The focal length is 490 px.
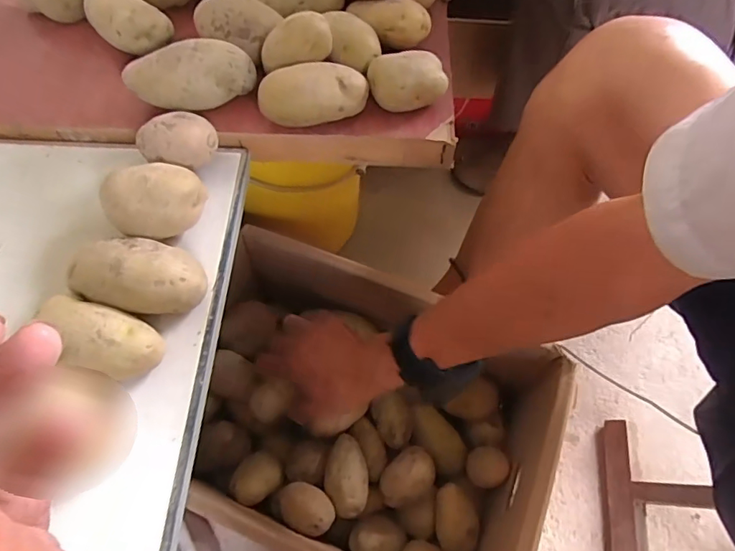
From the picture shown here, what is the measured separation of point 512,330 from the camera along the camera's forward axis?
0.391 m

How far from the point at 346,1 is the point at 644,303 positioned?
37.3cm

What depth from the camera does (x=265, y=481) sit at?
560 mm

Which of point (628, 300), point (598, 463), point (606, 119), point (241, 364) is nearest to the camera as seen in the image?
point (628, 300)

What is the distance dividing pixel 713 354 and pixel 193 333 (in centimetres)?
41.6

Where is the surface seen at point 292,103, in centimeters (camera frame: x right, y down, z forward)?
(-6.2, -14.2, 40.1)

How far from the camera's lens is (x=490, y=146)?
0.891 meters

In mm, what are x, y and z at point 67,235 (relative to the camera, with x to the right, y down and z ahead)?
(-242, -32, 394)

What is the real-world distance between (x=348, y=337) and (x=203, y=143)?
9.13 inches

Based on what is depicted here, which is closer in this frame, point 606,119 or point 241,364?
point 606,119

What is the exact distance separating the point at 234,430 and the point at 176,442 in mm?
271

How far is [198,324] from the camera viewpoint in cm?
35.8

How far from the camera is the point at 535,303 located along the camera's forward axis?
0.369 meters

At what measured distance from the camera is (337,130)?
424mm

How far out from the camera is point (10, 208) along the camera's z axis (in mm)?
406

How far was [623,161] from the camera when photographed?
1.373 feet

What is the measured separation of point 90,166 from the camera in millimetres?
421

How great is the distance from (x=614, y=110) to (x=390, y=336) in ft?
0.886

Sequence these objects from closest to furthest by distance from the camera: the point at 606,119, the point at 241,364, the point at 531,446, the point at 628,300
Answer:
the point at 628,300 < the point at 606,119 < the point at 531,446 < the point at 241,364

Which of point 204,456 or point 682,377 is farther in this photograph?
point 682,377

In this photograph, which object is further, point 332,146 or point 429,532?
point 429,532

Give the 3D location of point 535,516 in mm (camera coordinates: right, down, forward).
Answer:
(161, 229, 474)

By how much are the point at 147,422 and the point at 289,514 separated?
0.857 ft
